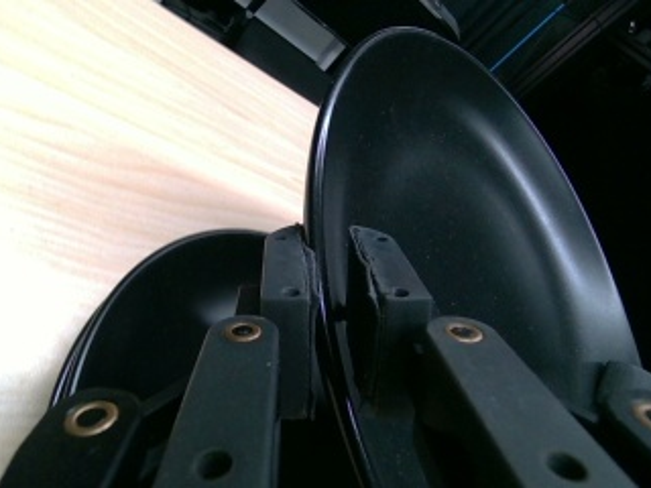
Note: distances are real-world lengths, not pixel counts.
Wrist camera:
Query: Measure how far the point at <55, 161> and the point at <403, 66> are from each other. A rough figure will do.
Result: approx. 17 cm
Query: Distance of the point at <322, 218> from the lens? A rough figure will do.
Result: approx. 11 cm
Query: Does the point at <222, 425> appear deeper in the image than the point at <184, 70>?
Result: nope
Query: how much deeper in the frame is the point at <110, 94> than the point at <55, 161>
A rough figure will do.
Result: approx. 6 cm
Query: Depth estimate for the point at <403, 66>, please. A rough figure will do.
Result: approx. 20 cm
